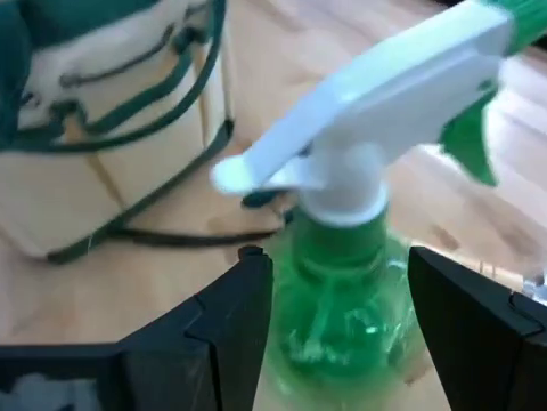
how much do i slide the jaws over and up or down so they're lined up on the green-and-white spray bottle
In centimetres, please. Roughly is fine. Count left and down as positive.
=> (-1, -5)
